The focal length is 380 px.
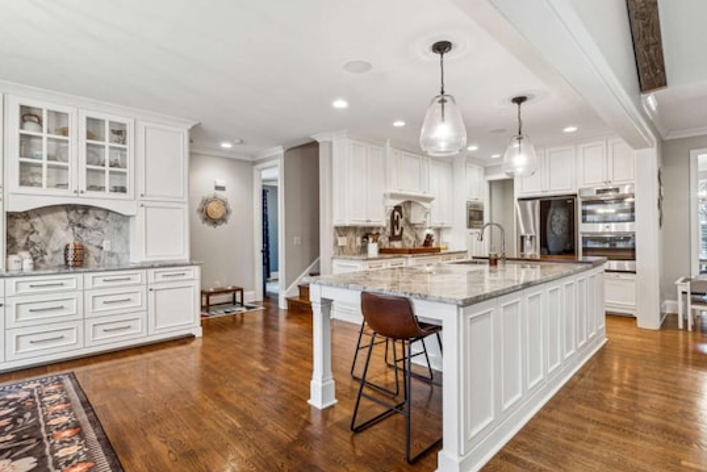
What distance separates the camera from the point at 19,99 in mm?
3579

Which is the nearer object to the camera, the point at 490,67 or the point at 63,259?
the point at 490,67

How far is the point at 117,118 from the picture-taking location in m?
4.13

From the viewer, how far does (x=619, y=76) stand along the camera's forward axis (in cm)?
294

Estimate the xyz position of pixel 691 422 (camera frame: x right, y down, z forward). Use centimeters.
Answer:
(211, 117, 238)

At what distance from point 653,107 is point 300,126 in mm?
4067

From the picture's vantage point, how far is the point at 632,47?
338 cm

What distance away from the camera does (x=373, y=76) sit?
3.37 meters

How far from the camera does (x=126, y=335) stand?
155 inches

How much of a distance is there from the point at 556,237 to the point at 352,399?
180 inches

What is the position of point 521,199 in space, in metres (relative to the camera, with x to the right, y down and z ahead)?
(2.79, -0.61, 6.35)

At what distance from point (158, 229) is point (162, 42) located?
7.44ft

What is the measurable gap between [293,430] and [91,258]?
11.2 feet

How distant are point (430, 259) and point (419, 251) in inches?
9.6

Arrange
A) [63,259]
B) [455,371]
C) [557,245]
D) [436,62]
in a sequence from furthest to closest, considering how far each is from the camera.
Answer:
[557,245]
[63,259]
[436,62]
[455,371]

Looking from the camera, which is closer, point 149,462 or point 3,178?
point 149,462

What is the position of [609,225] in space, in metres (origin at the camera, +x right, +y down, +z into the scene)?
(3.63, -0.15, 5.43)

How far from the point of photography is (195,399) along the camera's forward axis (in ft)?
9.02

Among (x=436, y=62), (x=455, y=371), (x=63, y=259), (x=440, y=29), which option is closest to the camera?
(x=455, y=371)

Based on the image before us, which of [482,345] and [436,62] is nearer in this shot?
[482,345]

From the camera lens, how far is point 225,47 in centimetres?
283

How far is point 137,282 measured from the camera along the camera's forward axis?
13.2 feet

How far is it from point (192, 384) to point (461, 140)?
279 centimetres
